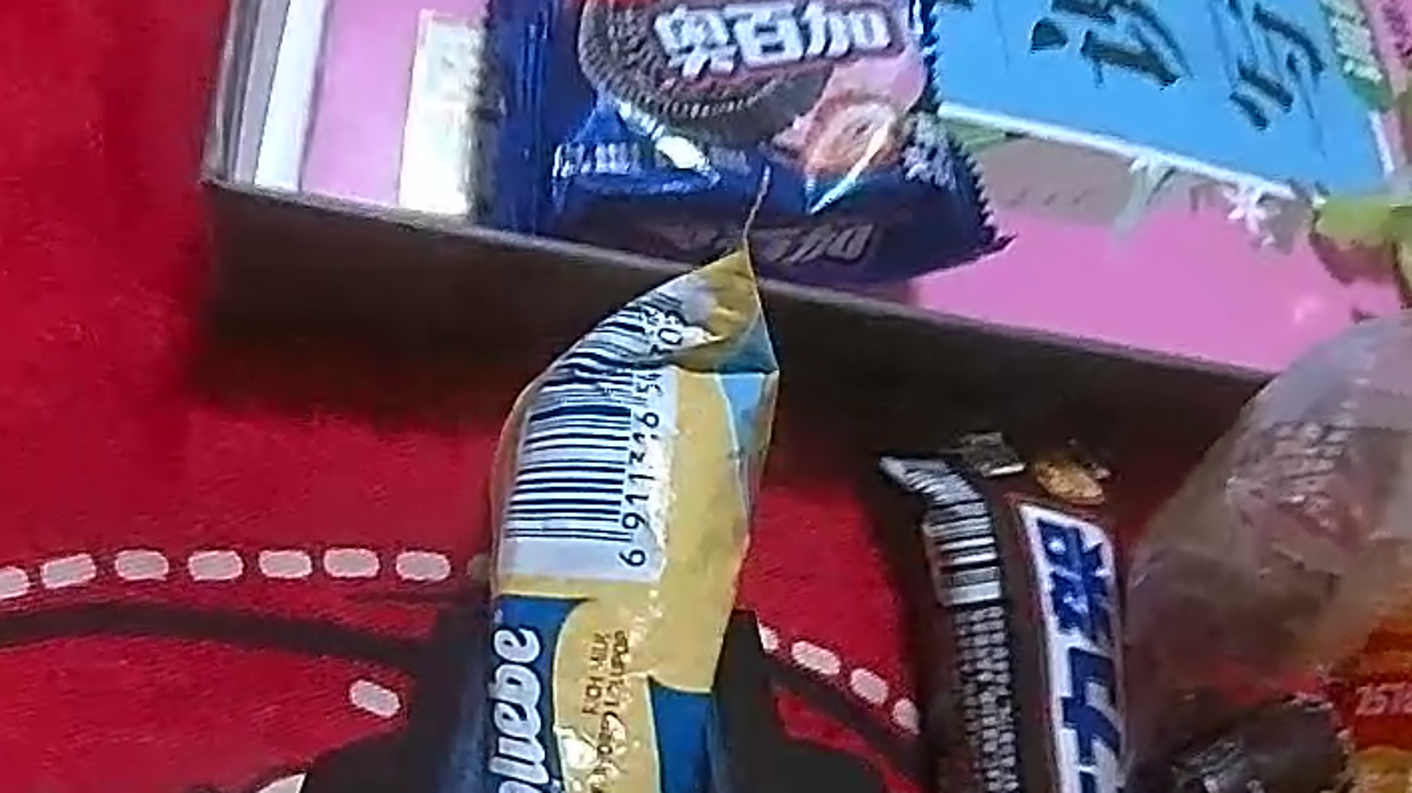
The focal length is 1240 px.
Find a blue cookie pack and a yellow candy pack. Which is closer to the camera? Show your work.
Blue cookie pack: at (703, 73), depth: about 15.9 cm
Yellow candy pack: at (635, 443), depth: about 11.2 cm
Depths: 11.2 < 15.9
Closer: yellow candy pack
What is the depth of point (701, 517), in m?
0.11
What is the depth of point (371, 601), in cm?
14.3
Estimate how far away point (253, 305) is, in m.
0.15
